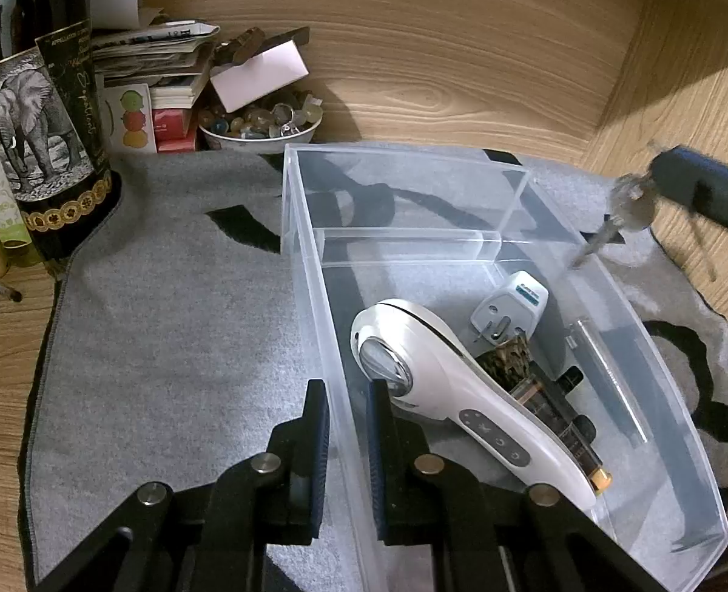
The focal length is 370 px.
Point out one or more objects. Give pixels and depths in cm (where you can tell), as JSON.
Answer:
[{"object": "dark wine bottle", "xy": [42, 106]}, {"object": "grey mat", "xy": [169, 331], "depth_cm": 18.1}, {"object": "clear plastic bin", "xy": [315, 294]}, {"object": "keys", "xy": [627, 209]}, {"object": "white plug adapter", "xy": [512, 306], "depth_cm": 19.5}]

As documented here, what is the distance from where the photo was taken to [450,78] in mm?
353

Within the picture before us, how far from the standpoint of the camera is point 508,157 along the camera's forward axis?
1.275 feet

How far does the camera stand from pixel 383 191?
0.213 metres

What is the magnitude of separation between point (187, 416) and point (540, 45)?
0.492 metres

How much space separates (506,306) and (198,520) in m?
0.181

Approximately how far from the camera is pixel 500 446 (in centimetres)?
15.0

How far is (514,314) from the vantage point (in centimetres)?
19.4

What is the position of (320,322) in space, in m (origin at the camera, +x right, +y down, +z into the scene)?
(-0.014, 0.008, 0.117)

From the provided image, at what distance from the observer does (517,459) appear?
147mm

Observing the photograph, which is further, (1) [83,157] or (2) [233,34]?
(2) [233,34]

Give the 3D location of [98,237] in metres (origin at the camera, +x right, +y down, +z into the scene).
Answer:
(-0.160, -0.036, 0.181)

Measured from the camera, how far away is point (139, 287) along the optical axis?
7.60 inches

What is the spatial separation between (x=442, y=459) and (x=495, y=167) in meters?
0.188

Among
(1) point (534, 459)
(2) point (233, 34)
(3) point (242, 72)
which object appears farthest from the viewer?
(2) point (233, 34)

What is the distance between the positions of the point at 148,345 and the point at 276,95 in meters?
0.232

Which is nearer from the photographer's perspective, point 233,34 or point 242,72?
point 242,72

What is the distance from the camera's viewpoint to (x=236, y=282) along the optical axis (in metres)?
0.212
